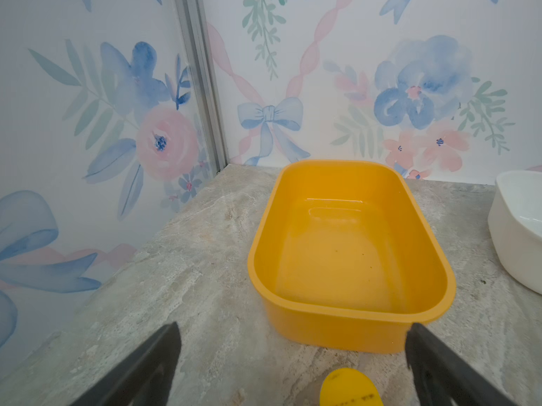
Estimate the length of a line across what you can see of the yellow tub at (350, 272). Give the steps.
Real size ≈ 16.3 cm
Edge pixels: (252, 244), (449, 265)
Size in the image = √((449 − 252)² + (265 − 244)²) = 198 px
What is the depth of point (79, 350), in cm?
21.0
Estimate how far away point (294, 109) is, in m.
0.477
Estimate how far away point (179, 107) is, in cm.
44.0
